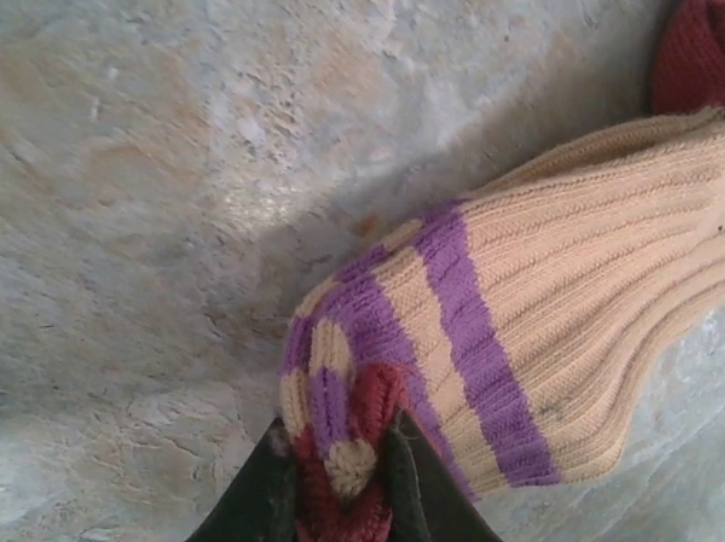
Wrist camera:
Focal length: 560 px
(1) To reach the sock at (564, 316), does the bunched dark red cuff at (345, 531) need to go left or right, judging by the image?
Solution: right
(2) The sock at (564, 316) won't move. To reach it, does the bunched dark red cuff at (345, 531) go up or down in the image?
Solution: up
(3) The bunched dark red cuff at (345, 531) is the goal; which way does the sock at (564, 316) move relative to the camera: farther or closer?
Solution: closer
